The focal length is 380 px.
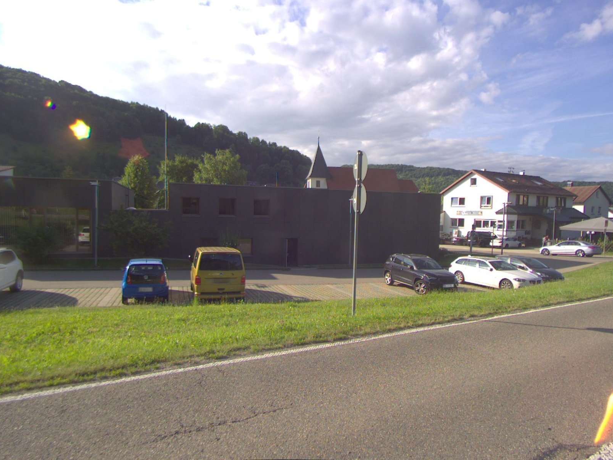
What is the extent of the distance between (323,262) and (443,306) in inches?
746

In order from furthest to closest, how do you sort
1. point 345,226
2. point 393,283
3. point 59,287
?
point 345,226, point 393,283, point 59,287

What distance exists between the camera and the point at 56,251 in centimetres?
2314

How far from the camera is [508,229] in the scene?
50265mm

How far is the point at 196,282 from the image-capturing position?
42.3 feet

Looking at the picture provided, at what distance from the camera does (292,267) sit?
24.7 m

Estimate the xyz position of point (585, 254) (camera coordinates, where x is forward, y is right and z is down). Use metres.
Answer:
(32.71, 23.38, 2.00)

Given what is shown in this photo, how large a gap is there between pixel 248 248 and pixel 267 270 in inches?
200

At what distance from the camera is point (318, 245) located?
29415 mm

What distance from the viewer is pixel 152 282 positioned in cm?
1330

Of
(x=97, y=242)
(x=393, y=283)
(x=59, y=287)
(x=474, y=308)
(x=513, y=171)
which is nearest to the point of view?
(x=474, y=308)

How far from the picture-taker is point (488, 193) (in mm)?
53228

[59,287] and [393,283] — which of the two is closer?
[59,287]

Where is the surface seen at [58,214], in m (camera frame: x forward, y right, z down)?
(31.26, -21.21, -1.26)

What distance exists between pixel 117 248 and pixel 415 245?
2305 centimetres

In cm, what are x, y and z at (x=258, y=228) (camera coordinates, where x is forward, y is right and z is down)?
(2761, -353, -13)

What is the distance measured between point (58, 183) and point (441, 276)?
22.9 meters

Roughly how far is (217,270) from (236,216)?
14.2 meters

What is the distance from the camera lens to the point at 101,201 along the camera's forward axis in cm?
2390

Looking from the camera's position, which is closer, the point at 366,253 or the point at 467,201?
the point at 366,253

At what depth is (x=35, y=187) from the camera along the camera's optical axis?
2259 centimetres

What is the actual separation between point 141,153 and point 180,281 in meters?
40.7

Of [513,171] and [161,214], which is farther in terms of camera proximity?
[513,171]
